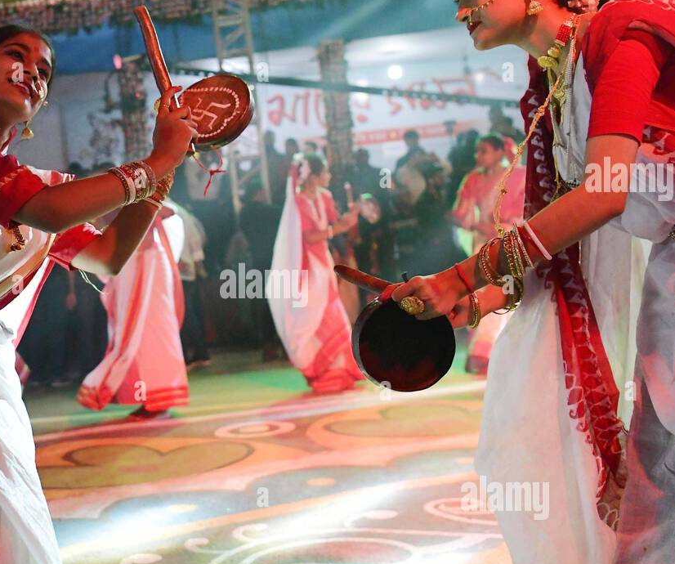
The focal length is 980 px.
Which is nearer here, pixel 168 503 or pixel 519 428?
pixel 519 428

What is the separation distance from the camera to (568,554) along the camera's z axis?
1.96 m

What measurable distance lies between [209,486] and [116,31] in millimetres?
6676

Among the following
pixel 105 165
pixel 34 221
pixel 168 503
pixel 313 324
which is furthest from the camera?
pixel 105 165

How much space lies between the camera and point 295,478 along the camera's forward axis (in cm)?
434

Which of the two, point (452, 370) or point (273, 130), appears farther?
point (273, 130)

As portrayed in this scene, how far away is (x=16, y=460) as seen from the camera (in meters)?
1.84

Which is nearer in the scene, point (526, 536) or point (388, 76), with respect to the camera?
point (526, 536)

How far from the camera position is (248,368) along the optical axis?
29.0 feet

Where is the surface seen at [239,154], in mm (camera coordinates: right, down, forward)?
(-967, -1244, 9594)

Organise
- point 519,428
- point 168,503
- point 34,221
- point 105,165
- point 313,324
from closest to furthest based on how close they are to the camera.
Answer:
point 34,221, point 519,428, point 168,503, point 313,324, point 105,165

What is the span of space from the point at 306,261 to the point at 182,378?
145cm

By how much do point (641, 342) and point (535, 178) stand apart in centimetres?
41

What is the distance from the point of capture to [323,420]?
5804mm

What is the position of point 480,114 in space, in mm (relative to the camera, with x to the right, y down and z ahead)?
(1501, -1773, 10588)

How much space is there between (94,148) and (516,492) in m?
9.08

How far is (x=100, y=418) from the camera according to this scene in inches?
253

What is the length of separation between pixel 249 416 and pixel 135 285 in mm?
1150

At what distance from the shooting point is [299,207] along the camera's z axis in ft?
24.1

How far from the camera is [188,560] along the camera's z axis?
322 cm

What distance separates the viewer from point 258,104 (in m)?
10.2

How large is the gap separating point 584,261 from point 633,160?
0.47 m

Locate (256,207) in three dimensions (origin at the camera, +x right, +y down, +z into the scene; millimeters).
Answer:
(-761, -697, 9140)
